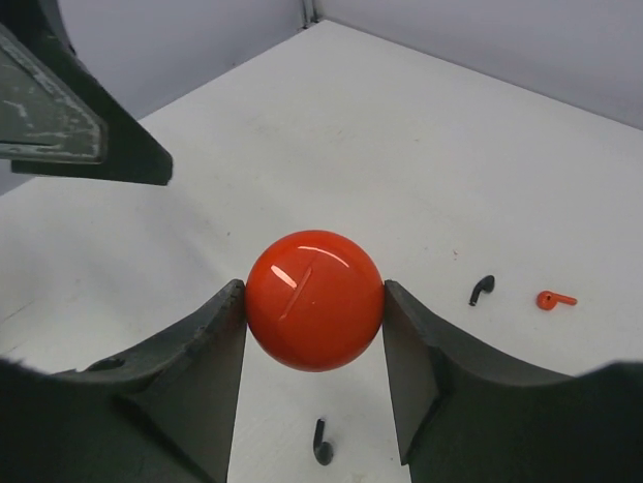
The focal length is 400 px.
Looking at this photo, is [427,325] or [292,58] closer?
[427,325]

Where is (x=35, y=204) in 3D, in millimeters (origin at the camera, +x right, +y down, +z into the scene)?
(-362, -47, 503)

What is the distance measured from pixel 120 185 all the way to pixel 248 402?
13.27 inches

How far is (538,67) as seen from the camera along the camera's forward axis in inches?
21.06

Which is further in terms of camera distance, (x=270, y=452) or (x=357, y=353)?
(x=270, y=452)

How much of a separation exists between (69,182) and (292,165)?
0.968ft

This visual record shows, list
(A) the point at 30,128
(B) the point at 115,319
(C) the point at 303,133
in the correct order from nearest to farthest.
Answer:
1. (A) the point at 30,128
2. (B) the point at 115,319
3. (C) the point at 303,133

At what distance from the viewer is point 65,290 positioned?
0.413 metres

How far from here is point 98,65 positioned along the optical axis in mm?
601

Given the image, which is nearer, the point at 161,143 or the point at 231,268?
the point at 231,268

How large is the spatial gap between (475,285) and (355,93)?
0.343 metres

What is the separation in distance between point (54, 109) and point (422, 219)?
353 mm

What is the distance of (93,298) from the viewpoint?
1.323 feet

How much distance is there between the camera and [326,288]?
5.22 inches

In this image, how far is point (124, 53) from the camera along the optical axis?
0.615 m

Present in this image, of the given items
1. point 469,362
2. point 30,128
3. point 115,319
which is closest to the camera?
point 469,362

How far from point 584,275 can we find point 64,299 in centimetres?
50.4

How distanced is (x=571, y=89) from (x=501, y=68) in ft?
0.320

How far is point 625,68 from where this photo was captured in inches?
18.26

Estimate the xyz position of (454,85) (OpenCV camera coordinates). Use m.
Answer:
(0.188, -0.221, 0.567)

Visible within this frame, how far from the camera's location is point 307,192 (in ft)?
1.522

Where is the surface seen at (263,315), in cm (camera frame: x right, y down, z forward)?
(-1.9, 2.5, 13.4)

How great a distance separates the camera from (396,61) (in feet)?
2.047
